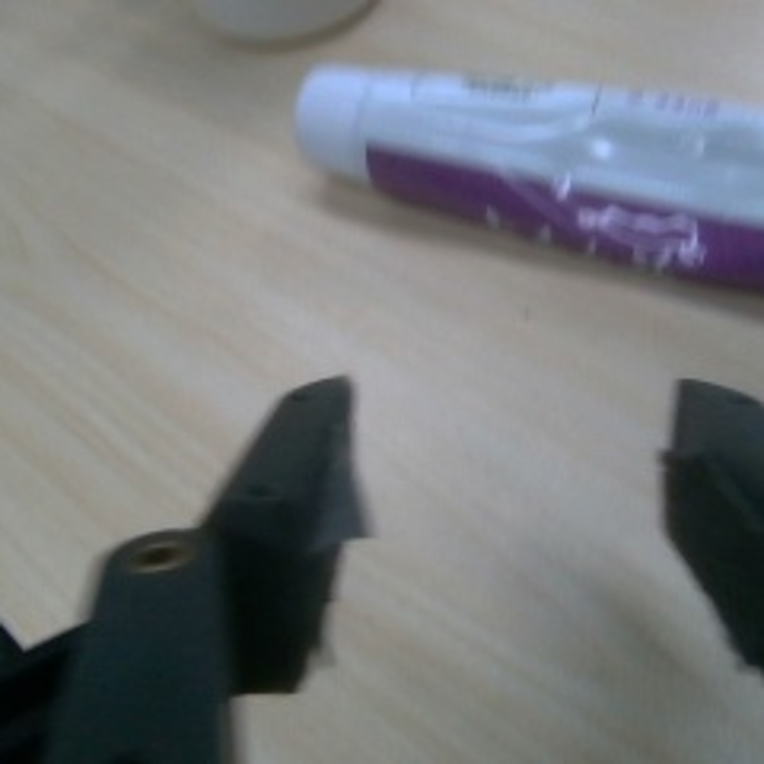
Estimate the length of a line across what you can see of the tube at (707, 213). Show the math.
True size ≈ 3.8 cm
Opposite edges: (696, 277), (728, 102)
Apparent size = √((728 − 696)² + (277 − 102)²) = 178 px
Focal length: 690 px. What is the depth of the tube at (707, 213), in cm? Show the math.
Distance = focal length × true size ÷ apparent size = 690 × 3.8 ÷ 178 = 14.7 cm
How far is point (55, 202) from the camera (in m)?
0.208
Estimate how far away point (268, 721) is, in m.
0.126
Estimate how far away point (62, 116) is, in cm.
23.2
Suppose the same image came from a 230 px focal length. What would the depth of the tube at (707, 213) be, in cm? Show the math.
Distance = focal length × true size ÷ apparent size = 230 × 3.8 ÷ 178 = 4.9 cm
